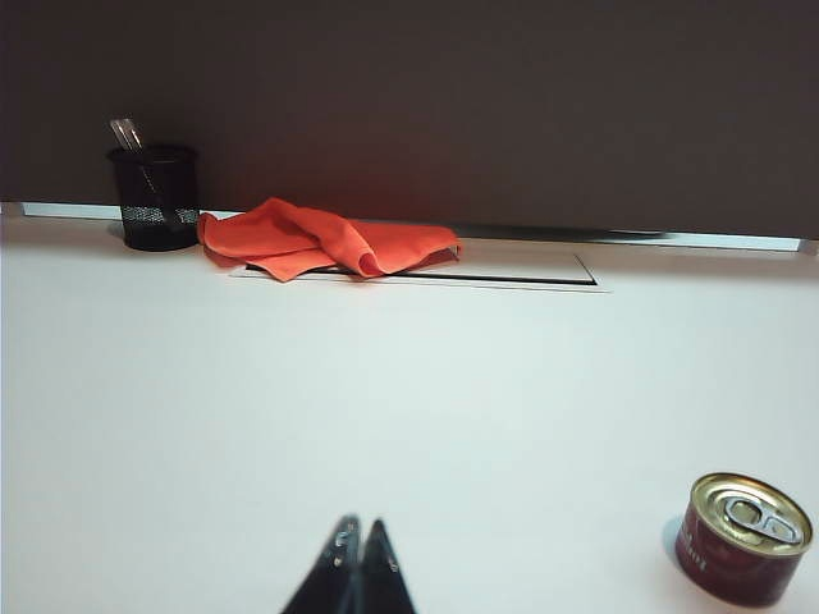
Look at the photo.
[INFO] sideways alignment to the carried can at (744, 540) (cm; positive means right): +15.7
[INFO] TCP to the carried can at (744, 540) along tool axis (cm): 11.9
